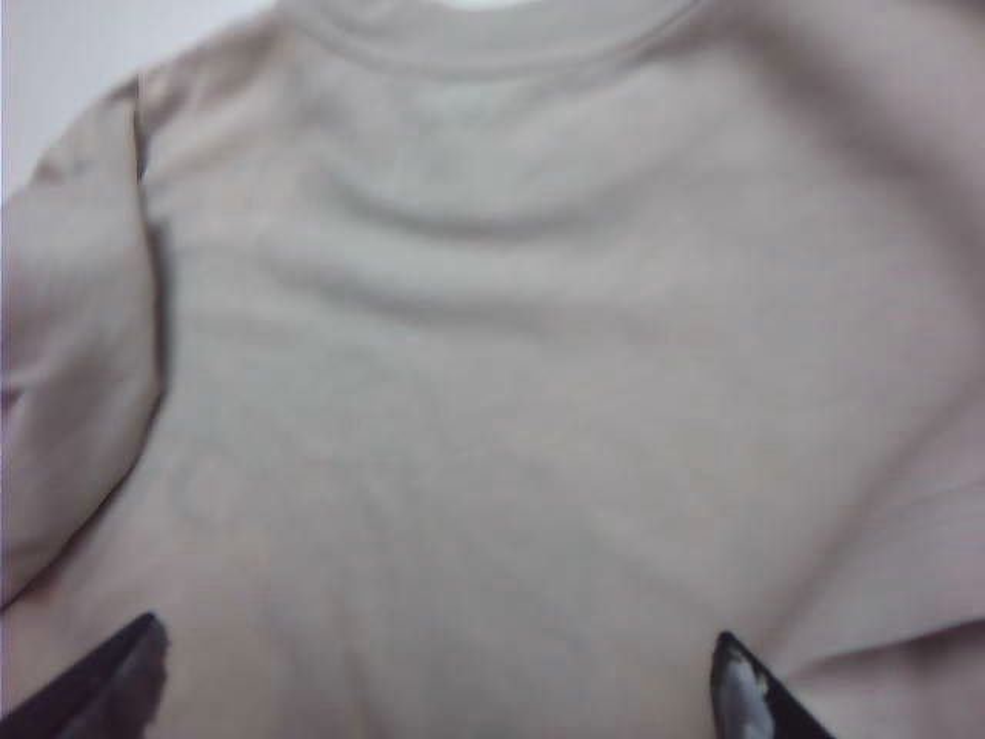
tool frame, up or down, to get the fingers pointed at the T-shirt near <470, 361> Down.
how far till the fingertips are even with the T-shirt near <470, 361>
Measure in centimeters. About 12.4 centimeters.
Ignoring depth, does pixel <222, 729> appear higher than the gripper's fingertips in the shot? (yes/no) No.
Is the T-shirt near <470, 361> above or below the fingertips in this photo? Above.
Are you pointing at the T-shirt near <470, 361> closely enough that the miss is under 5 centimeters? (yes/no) Yes
